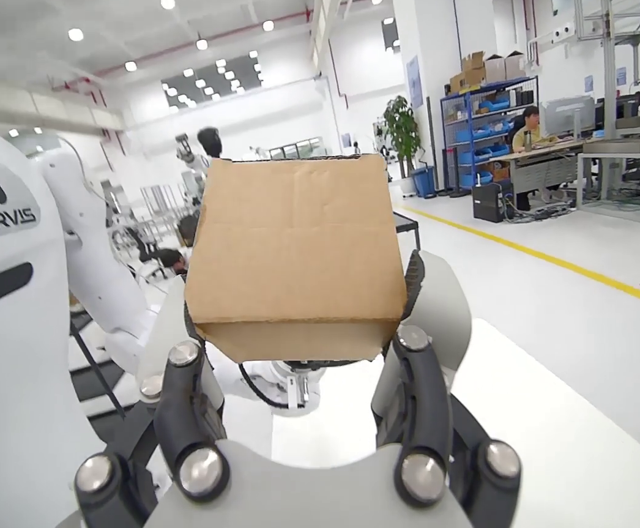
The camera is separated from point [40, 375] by 0.3 meters.
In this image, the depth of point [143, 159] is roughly 5.5 meters.
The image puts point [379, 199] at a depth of 0.1 meters.
